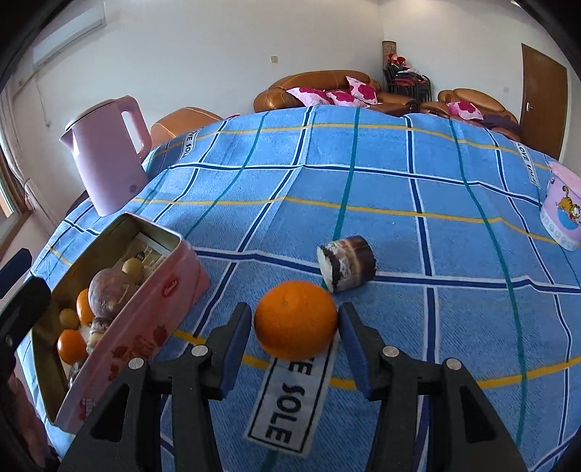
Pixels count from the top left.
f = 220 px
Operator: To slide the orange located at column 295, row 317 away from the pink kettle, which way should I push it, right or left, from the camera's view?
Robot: right
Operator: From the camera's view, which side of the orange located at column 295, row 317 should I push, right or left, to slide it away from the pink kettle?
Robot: left
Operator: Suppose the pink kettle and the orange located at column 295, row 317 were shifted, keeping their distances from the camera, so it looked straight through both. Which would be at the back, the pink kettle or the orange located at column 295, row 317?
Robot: the pink kettle
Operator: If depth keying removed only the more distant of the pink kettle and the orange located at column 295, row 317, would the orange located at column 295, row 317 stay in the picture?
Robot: yes
